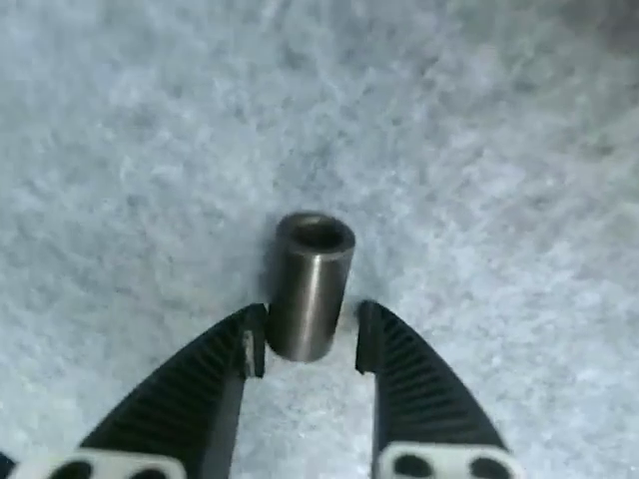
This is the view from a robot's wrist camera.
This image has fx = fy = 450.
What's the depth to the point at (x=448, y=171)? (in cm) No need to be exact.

10 centimeters

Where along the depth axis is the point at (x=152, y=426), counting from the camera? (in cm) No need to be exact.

8 centimeters

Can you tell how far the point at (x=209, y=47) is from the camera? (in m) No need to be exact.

0.09 meters

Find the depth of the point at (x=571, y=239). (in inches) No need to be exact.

4 inches

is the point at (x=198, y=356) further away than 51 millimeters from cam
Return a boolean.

True

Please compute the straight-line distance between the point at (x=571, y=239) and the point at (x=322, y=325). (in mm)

64 millimeters

